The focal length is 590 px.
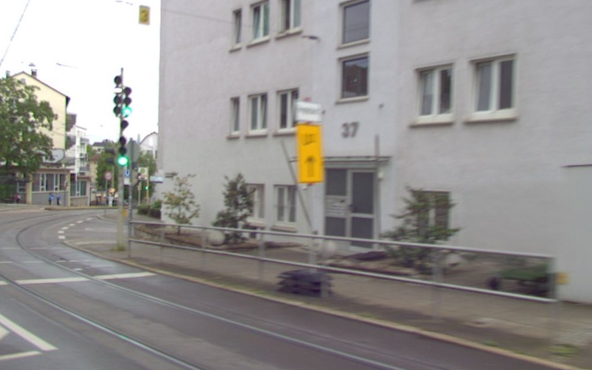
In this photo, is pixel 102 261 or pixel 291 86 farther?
pixel 291 86

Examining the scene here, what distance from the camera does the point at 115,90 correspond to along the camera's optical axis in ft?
53.8

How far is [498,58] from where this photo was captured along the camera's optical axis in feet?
39.9

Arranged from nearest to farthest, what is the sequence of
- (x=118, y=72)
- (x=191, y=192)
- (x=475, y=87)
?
1. (x=475, y=87)
2. (x=118, y=72)
3. (x=191, y=192)

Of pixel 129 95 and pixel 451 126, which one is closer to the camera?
pixel 451 126

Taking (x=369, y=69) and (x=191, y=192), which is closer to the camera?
(x=369, y=69)

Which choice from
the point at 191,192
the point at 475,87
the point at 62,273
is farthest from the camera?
the point at 191,192

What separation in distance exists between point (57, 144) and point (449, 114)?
69.7 meters

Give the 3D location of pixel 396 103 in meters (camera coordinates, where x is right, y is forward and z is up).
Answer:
(2.35, 13.99, 1.86)

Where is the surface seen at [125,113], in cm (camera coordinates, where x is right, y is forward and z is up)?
(-490, 1668, 200)

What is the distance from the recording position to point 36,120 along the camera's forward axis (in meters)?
64.7

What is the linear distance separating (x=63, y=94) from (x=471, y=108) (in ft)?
231

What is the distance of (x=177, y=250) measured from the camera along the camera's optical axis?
15.0 m

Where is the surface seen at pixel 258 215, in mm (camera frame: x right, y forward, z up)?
(-1164, 18203, -905)

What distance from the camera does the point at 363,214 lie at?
1483cm

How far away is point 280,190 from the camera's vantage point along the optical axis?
1764 cm

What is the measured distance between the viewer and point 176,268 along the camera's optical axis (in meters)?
11.6

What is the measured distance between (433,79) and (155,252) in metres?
7.86

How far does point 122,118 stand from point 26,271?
6.32m

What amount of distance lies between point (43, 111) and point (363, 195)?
56.0m

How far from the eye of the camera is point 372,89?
1457 cm

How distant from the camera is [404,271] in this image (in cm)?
1018

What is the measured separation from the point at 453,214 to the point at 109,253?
869 cm
